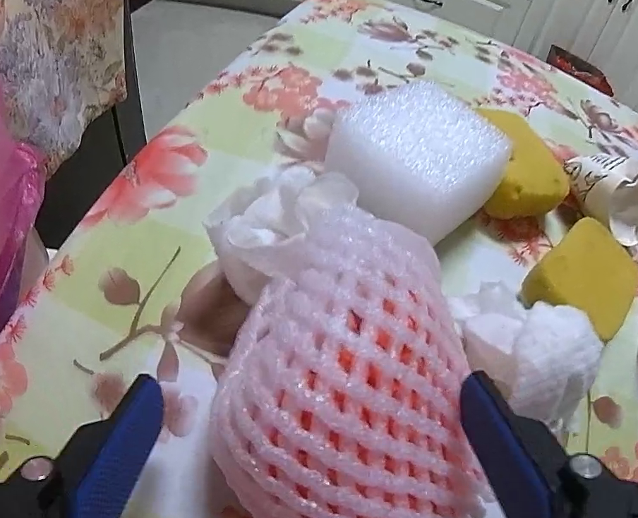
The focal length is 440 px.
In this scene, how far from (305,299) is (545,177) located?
0.563 ft

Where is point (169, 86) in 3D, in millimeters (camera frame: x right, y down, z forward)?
(-467, -545, 1238)

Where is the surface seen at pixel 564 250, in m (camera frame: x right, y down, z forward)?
(0.113, -0.004, 0.179)

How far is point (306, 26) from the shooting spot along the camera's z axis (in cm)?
32.7

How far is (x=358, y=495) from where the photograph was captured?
0.090 m

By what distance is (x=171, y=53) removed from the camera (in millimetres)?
1353

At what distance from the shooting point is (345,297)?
0.106 metres

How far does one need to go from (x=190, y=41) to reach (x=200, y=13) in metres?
0.274

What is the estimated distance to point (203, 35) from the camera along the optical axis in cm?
144.4

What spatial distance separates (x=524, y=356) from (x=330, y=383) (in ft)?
0.260

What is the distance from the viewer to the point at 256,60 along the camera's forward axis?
11.16 inches

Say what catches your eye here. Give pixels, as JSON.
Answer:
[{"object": "pink foam fruit net", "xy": [346, 424]}]

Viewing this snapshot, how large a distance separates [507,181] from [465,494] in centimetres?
15.6

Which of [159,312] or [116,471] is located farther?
[159,312]

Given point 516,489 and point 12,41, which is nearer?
point 516,489

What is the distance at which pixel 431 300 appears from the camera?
0.385 feet

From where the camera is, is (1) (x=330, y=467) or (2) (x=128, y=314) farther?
(2) (x=128, y=314)

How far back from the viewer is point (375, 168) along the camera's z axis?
17.2 centimetres
